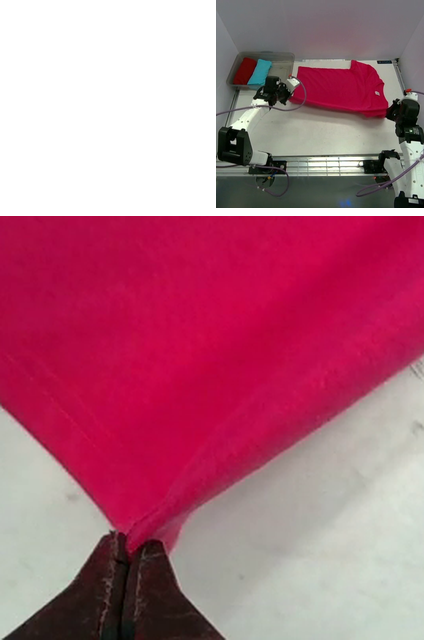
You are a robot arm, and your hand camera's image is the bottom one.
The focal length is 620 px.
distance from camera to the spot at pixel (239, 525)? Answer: About 22.1 centimetres.
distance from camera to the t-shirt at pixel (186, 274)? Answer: About 20.7 centimetres.
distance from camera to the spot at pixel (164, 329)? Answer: About 20.9 centimetres.
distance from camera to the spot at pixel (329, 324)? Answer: About 20.7 centimetres.
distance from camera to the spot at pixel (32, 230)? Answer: About 20.8 centimetres.
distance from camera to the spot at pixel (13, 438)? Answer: About 22.0 centimetres.
